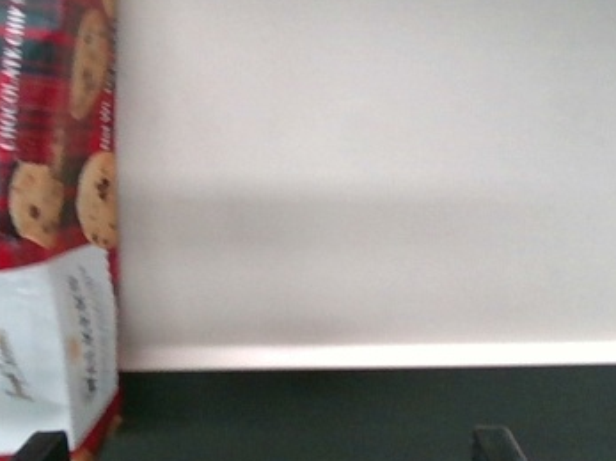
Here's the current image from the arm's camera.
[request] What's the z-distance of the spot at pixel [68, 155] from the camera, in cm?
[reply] 26.4 centimeters
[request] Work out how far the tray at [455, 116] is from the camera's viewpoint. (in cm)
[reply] 35.0 centimeters
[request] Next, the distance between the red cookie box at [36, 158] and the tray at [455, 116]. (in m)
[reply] 0.205 meters
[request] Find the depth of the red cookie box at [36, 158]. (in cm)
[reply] 24.2 centimeters
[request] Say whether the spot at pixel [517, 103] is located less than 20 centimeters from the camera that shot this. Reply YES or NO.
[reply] NO
